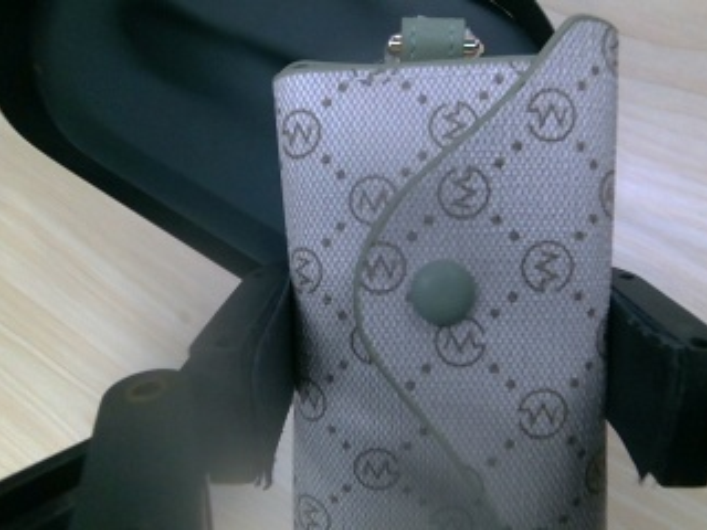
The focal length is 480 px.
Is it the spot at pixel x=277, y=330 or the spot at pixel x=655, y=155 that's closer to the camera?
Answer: the spot at pixel x=277, y=330
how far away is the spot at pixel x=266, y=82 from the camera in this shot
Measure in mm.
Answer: 228 mm
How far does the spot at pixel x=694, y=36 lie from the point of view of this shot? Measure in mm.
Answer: 171 mm
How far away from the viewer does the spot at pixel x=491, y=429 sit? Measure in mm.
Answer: 80 mm
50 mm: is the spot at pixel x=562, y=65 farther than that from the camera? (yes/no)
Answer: yes
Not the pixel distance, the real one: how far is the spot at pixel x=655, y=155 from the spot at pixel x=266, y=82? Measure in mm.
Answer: 171 mm
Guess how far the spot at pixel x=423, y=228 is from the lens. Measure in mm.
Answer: 78 mm
